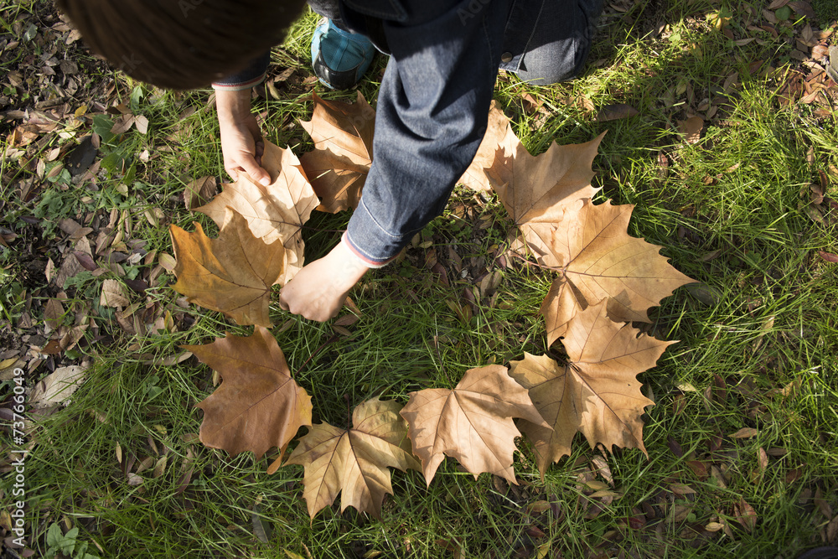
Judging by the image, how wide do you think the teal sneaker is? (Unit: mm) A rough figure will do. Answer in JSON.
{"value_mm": 84}

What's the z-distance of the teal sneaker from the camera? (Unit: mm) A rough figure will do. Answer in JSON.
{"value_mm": 764}

